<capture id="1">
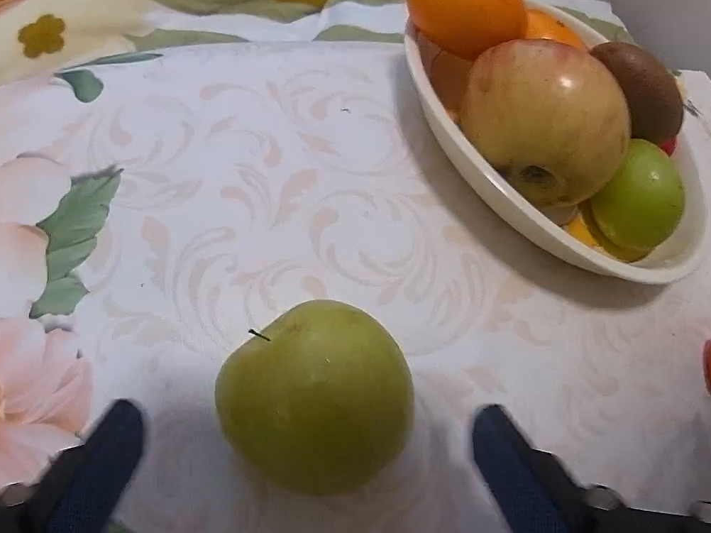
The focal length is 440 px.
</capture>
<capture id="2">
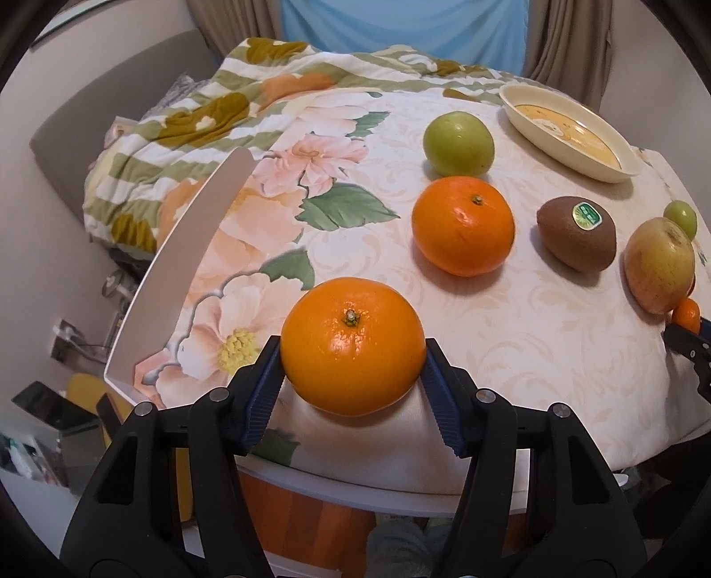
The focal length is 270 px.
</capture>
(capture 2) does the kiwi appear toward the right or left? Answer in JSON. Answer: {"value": "right"}
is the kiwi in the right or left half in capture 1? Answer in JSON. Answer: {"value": "right"}
